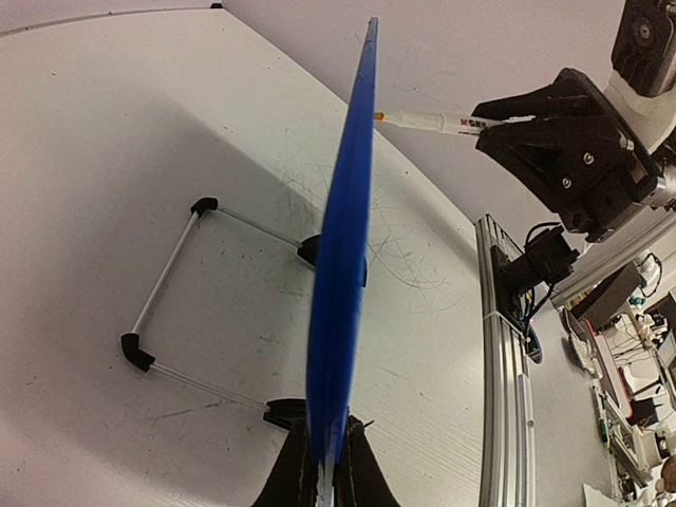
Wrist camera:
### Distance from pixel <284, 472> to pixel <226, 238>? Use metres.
around 0.249 m

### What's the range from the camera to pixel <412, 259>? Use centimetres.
around 46.8 cm

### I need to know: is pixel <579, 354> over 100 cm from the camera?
no

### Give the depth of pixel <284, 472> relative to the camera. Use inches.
around 2.6 in

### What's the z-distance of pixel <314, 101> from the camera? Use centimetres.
around 58.2 cm

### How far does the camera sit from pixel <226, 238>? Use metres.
around 0.295 m

